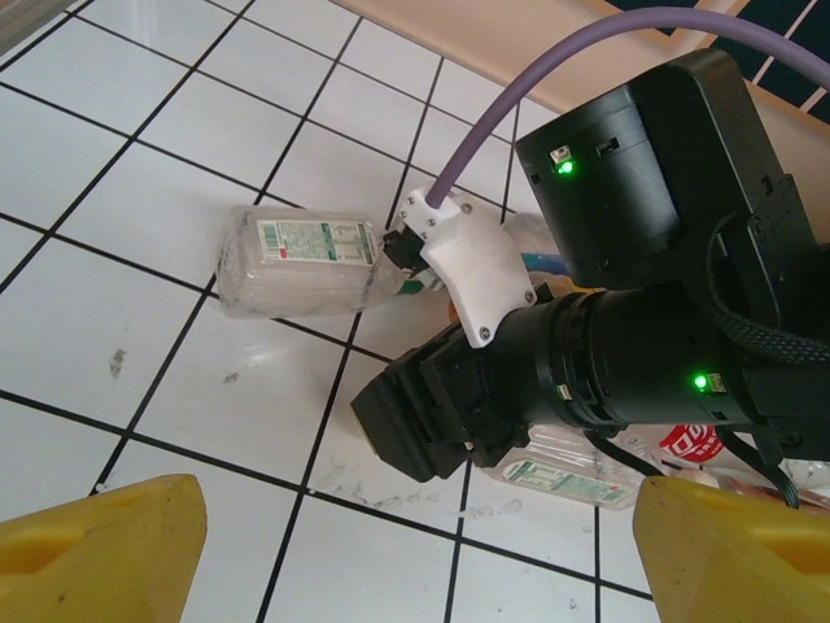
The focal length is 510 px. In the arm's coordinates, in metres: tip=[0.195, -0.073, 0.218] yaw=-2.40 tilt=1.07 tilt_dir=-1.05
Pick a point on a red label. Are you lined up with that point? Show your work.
Red label: at (695, 441)
Spot straight below the gripper: (261, 589)
Error right in the picture ≈ 0.272 m
Error up in the picture ≈ 0.095 m
Picture right, in the arm's axes = (cos(yaw), sin(yaw)) = (cos(-2.40), sin(-2.40)) = (-0.737, -0.675)
Picture up, in the arm's axes = (-sin(yaw), cos(yaw)) = (0.675, -0.737)
Move = error right · picture right + error up · picture up = 0.272 · (-0.737, -0.675) + 0.095 · (0.675, -0.737) = (-0.136, -0.254) m
Target = tip + move = (0.195, -0.073) + (-0.136, -0.254) = (0.059, -0.327) m
Length of the move = √((-0.136)² + (-0.254)²) = 0.288 m
Lined up (within 0.02 m)? 0.288 ≥ 0.02, so no
